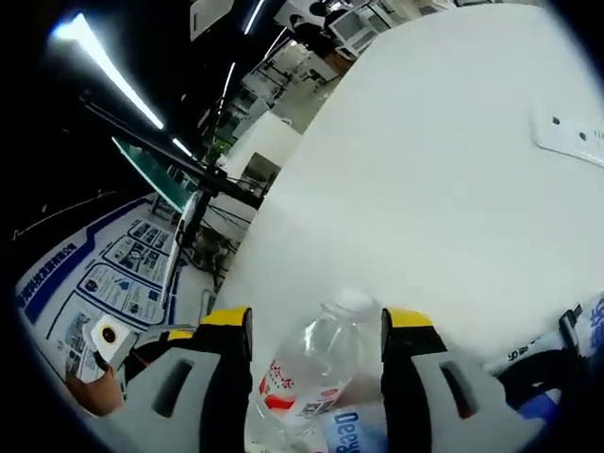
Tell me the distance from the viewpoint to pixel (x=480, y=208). I'd say 10.5 cm.
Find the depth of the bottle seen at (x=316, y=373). Roughly 10.0 cm from the viewpoint.
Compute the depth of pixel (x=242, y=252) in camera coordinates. The depth is 42.2 cm.
